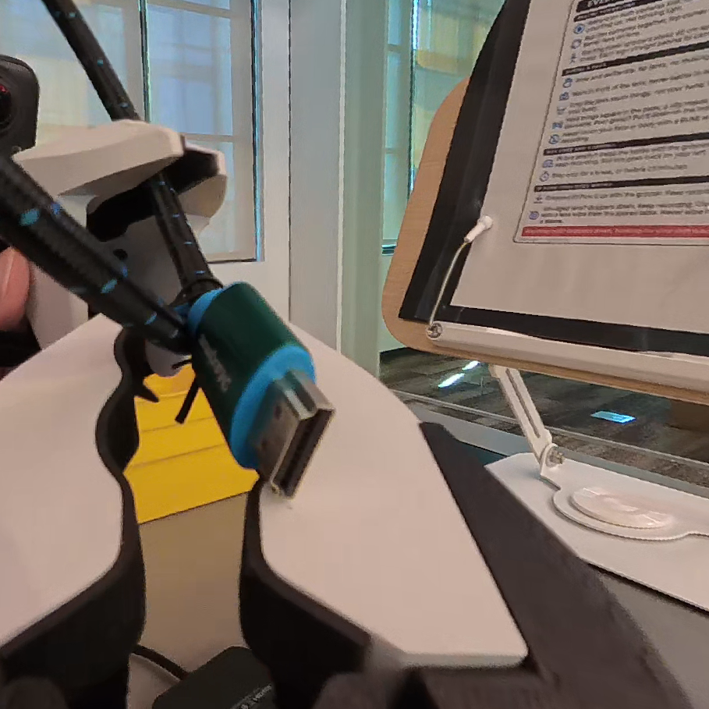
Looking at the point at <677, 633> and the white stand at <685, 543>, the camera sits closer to the point at <677, 633>.
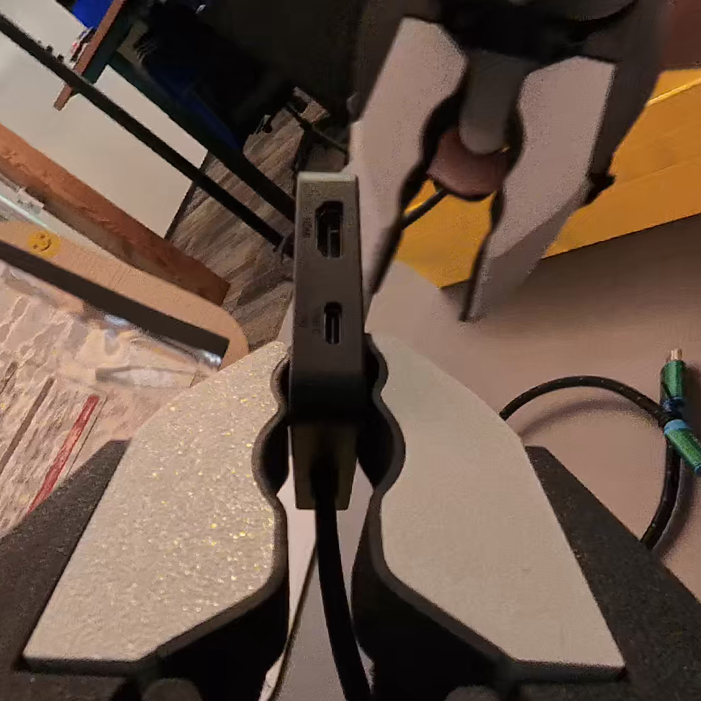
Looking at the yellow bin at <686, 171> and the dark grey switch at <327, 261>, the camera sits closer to the dark grey switch.
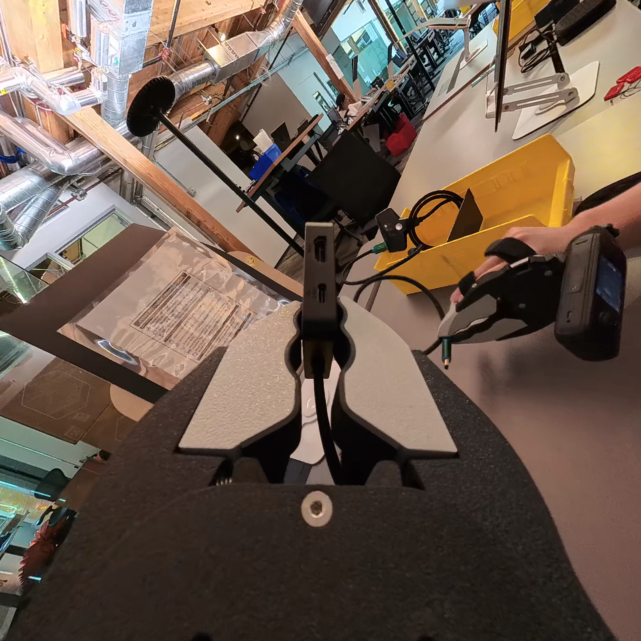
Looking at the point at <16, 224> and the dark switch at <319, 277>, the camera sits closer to the dark switch at <319, 277>.
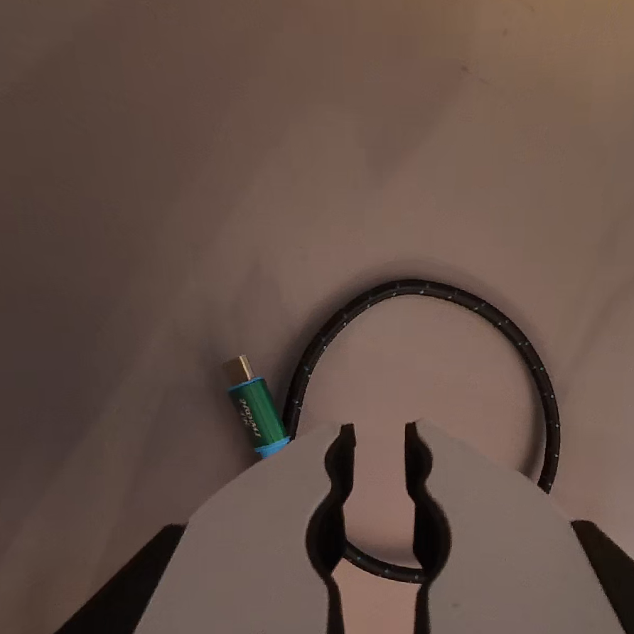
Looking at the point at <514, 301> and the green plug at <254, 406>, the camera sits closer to the green plug at <254, 406>.
